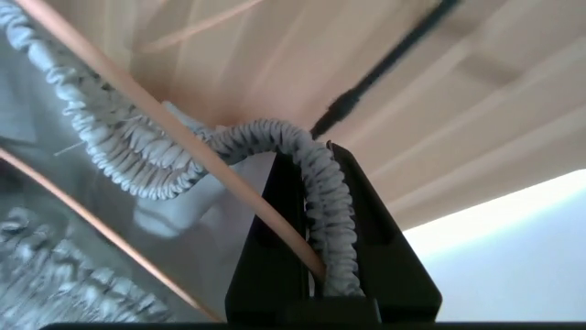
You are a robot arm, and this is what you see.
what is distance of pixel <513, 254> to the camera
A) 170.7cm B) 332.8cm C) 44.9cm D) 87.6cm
D
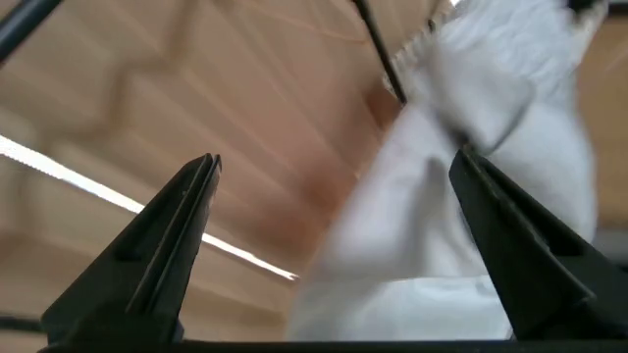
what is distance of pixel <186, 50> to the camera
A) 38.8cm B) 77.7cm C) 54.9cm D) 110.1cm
C
